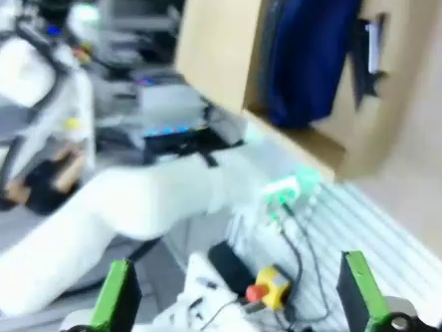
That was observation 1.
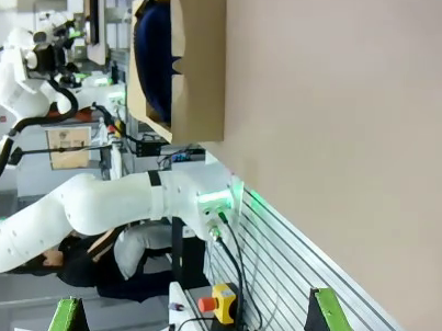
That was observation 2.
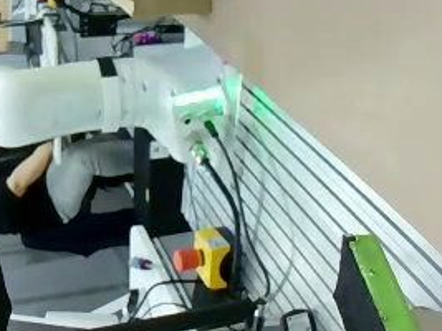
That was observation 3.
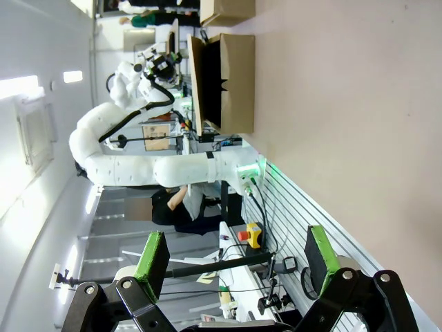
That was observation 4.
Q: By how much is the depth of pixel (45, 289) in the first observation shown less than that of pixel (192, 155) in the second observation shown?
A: 87.5 inches.
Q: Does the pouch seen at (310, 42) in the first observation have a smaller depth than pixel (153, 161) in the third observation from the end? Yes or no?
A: Yes.
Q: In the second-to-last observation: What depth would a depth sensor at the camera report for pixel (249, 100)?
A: 34.2 inches.
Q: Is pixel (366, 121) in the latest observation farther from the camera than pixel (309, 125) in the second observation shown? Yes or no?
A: No.
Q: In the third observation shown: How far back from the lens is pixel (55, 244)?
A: 122.2 inches.
